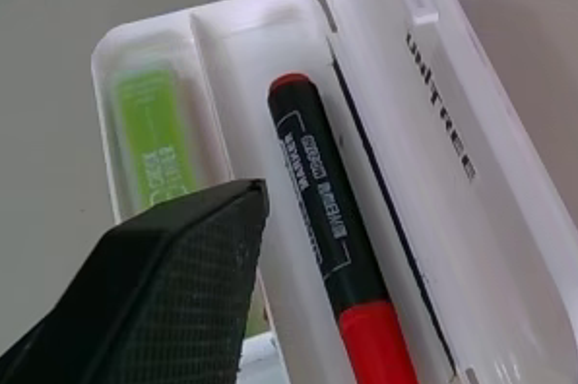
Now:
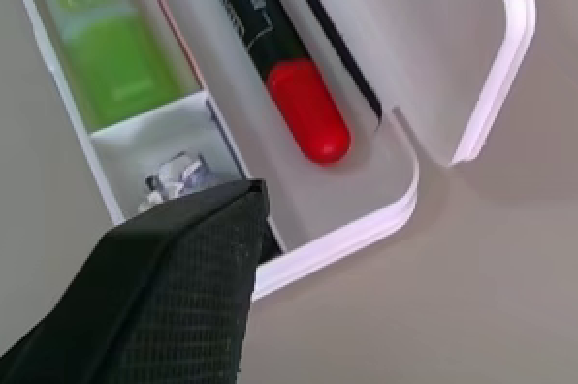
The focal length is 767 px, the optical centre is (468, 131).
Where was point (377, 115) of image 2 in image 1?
[451, 368]
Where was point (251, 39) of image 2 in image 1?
[327, 271]
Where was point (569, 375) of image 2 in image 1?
out of view
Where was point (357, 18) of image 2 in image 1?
[441, 258]
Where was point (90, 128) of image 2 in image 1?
hidden
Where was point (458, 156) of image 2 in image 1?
out of view
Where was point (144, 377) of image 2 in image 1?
on the gripper
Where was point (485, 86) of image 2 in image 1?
out of view
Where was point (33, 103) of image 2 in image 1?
hidden
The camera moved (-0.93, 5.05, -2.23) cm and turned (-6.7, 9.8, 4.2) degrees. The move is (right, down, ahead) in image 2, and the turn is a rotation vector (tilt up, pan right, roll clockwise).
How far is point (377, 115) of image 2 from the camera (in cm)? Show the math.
Same point in image 1: (451, 368)
Lens distortion: small
Corrected for the turn = (451, 368) rotated by (6.7, -9.8, -4.2) degrees = (334, 281)
Disparity in y = 281 - 115 = 166 px
Pixels from centre = 281 - 131 = 150 px
Depth = (focal length * move down - pixels from centre * move ahead) / disparity = (767 * 5.05 - 150 * (-2.23)) / 166 = (3873.35 - (-334.5)) / 166 = 4207.85 / 166 = 25.3 cm
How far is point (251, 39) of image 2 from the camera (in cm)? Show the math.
Same point in image 1: (327, 271)
Lens distortion: small
Corrected for the turn = (327, 271) rotated by (6.7, -9.8, -4.2) degrees = (197, 199)
Disparity in y = 199 - 39 = 160 px
Pixels from centre = 199 - 131 = 68 px
Depth = (focal length * move down - pixels from centre * move ahead) / disparity = (767 * 5.05 - 68 * (-2.23)) / 160 = (3873.35 - (-151.64)) / 160 = 4024.99 / 160 = 25.2 cm
